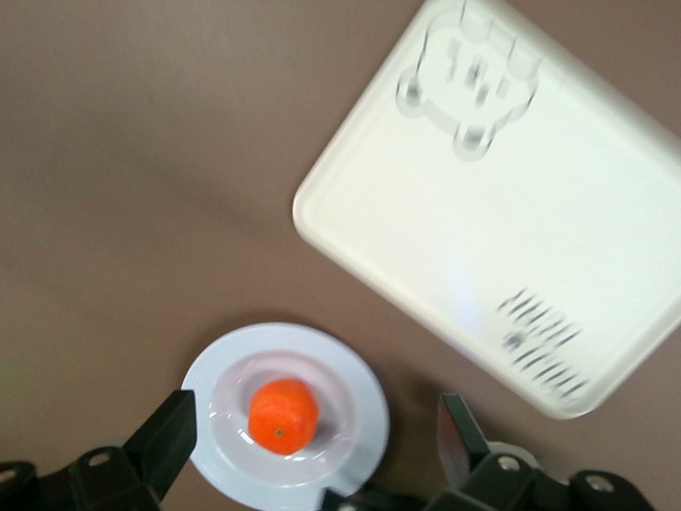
<question>How much space is there between your fingertips and the plate located at (362, 395)? Answer in inches. Just the number.</question>
<answer>10.6</answer>
